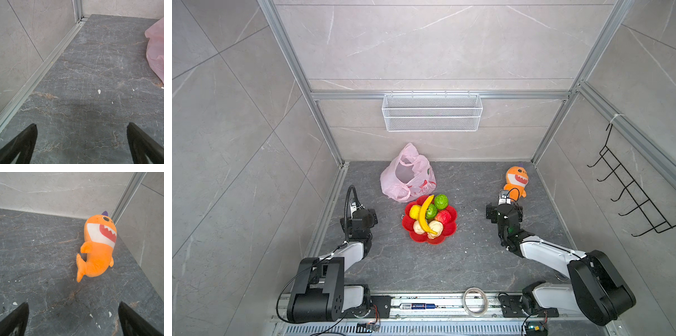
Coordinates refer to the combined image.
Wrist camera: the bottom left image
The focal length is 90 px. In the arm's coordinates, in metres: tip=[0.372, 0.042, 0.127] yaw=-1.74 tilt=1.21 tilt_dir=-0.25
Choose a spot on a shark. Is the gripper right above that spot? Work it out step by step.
Shark: at (98, 255)
Where the gripper would land: (60, 324)
Offset right in the picture ~ 0.081 m
Offset up in the picture ~ 0.135 m
Picture right, in the arm's axes = (cos(yaw), sin(yaw)) = (cos(-1.74), sin(-1.74)) = (-0.168, -0.986)
Picture up, in the arm's axes = (-sin(yaw), cos(yaw)) = (0.986, -0.168)
Move = offset right * picture right + offset up * picture up = 0.081 * (-0.168, -0.986) + 0.135 * (0.986, -0.168) = (0.120, -0.103) m
Target = tip + move = (0.372, 0.042) + (0.120, -0.103) = (0.492, -0.061) m
Length of the move = sqrt(0.120**2 + (-0.103)**2) = 0.158 m
Lined up (within 0.02 m)? 0.158 >= 0.02, so no
